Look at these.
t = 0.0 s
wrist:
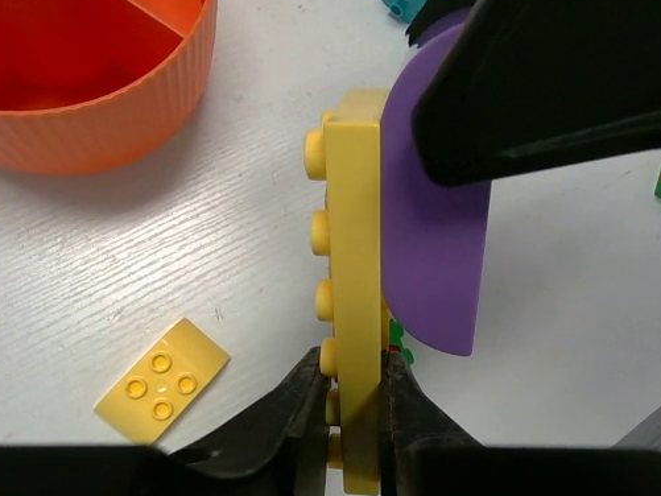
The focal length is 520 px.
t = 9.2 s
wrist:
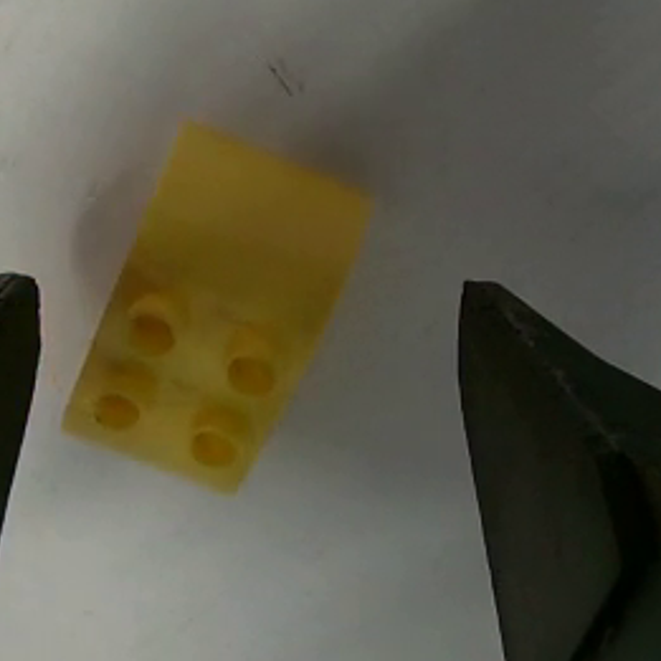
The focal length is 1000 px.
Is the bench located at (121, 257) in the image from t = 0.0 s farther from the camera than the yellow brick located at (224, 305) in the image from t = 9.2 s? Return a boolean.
true

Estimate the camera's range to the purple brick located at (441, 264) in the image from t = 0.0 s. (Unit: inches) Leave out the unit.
4.2

